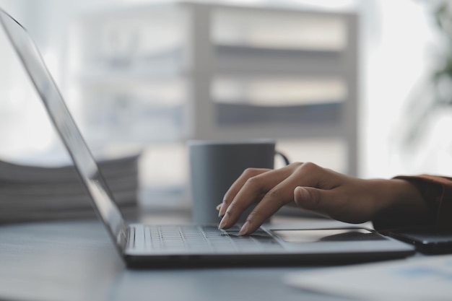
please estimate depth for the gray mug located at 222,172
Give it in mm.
It's 848 millimetres away.
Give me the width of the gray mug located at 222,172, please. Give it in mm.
My estimate is 88 millimetres.
